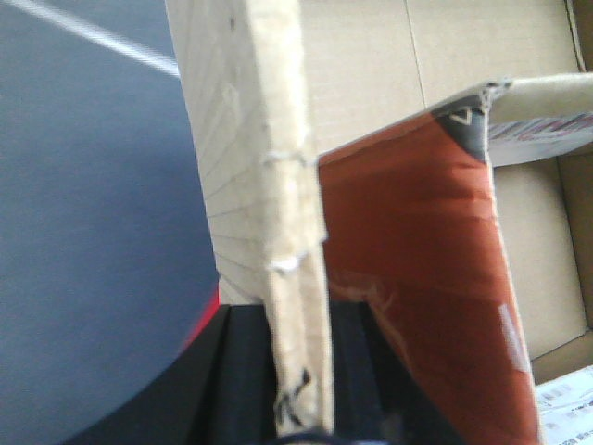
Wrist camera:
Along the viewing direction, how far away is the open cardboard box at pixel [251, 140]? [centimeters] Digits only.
8.4
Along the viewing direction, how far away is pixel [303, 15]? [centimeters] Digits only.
28.9
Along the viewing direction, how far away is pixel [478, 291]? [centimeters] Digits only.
12.0
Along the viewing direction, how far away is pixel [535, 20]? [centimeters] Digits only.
33.8
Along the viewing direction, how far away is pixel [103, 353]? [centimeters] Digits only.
48.1
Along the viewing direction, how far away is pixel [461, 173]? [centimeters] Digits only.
11.6
